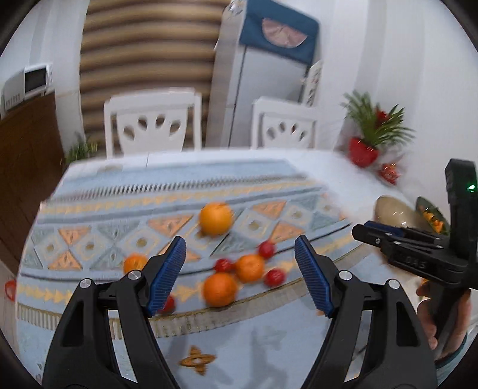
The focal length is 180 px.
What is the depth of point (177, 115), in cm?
61.5
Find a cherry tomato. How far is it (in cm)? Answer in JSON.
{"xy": [224, 265], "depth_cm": 24.2}
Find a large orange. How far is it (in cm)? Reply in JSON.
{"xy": [220, 287], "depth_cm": 20.0}
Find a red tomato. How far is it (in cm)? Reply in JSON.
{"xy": [274, 277], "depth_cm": 23.7}
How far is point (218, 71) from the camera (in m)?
1.175
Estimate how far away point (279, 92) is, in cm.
110.6
